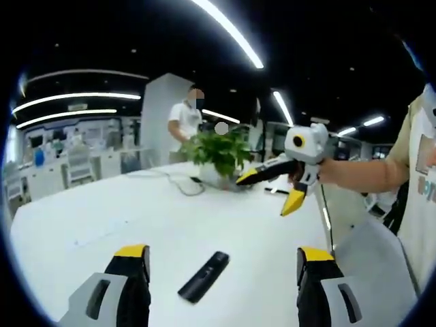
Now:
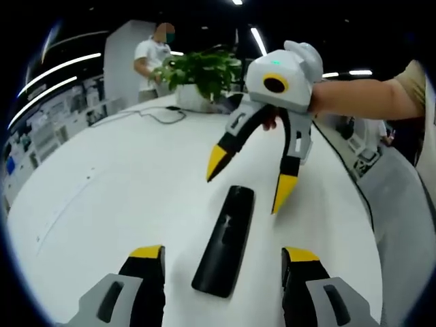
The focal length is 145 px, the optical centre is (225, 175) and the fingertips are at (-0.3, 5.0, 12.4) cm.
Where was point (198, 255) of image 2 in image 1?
[187, 281]
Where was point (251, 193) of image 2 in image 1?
[227, 257]
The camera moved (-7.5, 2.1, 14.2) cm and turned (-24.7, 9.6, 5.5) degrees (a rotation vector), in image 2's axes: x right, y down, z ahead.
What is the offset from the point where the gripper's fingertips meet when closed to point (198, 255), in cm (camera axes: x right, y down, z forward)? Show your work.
Match in image 1: (187, 281)
Lens distortion: too large to triangulate
Estimated depth ≈ 14.4 cm
Right of the camera ≈ -3.0 cm
Down from the camera ≈ 9.1 cm
From the fingertips = (right, down, depth) − fingertips = (-3.0, 9.1, 14.4) − (-0.3, 5.0, 12.4) = (-2.7, 4.1, 2.0) cm
Between the fingers? no
